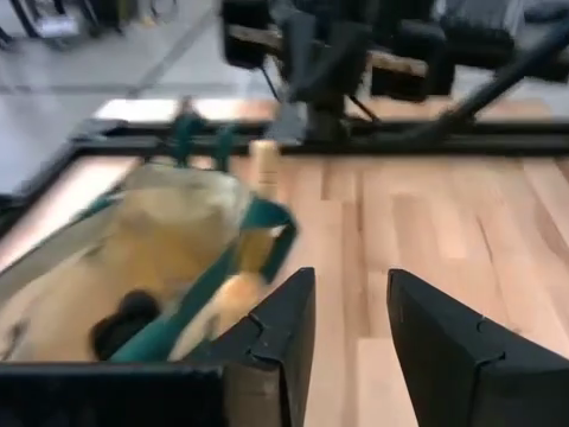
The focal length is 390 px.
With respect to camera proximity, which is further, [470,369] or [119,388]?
[470,369]

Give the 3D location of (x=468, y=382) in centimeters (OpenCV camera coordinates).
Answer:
(3.0, 2.7, 5.9)

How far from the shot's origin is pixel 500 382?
50mm

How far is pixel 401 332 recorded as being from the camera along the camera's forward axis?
0.09 m

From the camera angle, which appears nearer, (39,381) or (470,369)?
(39,381)

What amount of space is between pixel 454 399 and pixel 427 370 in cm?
1.1

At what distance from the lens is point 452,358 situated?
0.07 metres

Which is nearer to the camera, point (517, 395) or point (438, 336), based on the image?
point (517, 395)

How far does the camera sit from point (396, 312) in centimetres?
9.4

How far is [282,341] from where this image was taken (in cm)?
6.5

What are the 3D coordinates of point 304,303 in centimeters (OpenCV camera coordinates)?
(0.4, 1.9, 8.2)

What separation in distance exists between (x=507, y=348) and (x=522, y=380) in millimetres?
14

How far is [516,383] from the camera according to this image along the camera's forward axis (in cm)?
4.7

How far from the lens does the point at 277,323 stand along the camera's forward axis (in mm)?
71

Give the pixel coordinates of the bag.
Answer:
[161, 256]

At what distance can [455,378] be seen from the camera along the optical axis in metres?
0.06

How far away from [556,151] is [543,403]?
1.613ft
